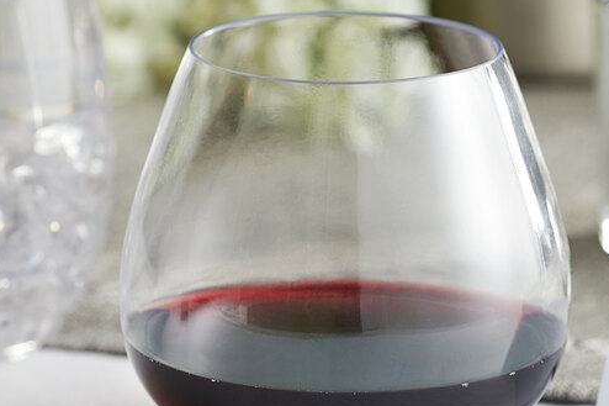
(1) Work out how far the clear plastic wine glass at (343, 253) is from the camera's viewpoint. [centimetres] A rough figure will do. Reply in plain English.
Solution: The camera depth at the clear plastic wine glass at (343, 253) is 42 cm.
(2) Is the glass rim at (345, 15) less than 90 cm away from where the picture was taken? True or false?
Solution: true
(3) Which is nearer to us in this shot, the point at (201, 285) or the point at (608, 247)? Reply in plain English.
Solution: Measured from the camera, the closer of the point at (201, 285) and the point at (608, 247) is the point at (201, 285).
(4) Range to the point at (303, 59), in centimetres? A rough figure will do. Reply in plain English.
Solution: The point at (303, 59) has a depth from the camera of 49 cm.
